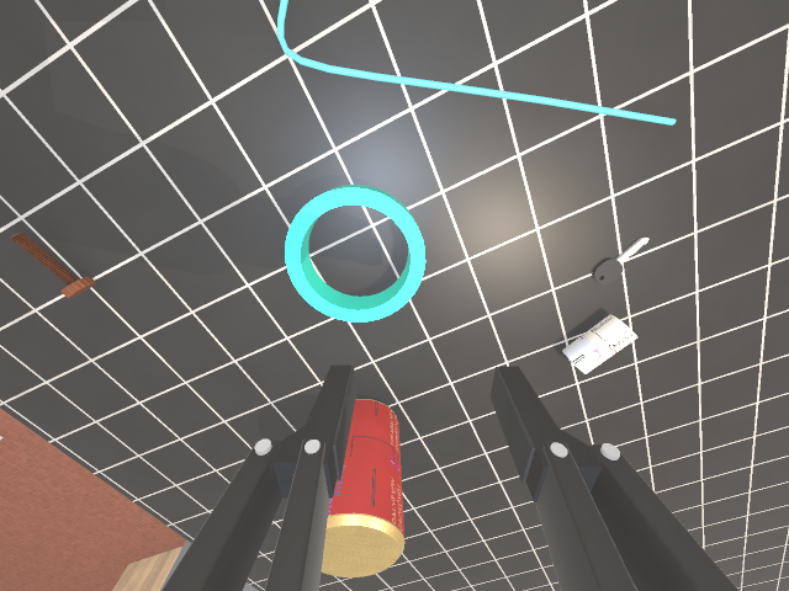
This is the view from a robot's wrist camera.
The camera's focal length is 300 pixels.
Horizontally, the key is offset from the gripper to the right.
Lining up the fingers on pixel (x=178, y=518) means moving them 28.0 cm left and 31.2 cm down.
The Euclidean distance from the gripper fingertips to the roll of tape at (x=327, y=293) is 12.1 cm.
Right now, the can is 12.7 cm from the gripper tips.
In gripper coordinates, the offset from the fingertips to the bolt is 26.0 cm left, 1.8 cm up and 9.4 cm forward.
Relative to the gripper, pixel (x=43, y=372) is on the left.
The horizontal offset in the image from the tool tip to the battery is 15.3 cm right.
